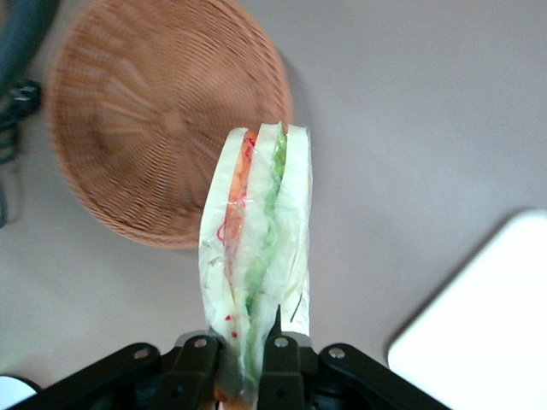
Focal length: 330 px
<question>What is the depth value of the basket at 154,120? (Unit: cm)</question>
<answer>approximately 41.6cm</answer>
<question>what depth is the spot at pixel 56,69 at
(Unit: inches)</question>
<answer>approximately 14.8in</answer>
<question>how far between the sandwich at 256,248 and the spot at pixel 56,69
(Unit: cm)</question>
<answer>approximately 38.3cm</answer>
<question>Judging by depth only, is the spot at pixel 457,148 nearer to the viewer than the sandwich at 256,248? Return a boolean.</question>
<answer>false</answer>
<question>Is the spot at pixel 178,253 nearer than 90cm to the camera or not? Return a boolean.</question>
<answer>true</answer>
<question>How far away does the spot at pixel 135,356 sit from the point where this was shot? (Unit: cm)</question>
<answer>approximately 10.5cm</answer>
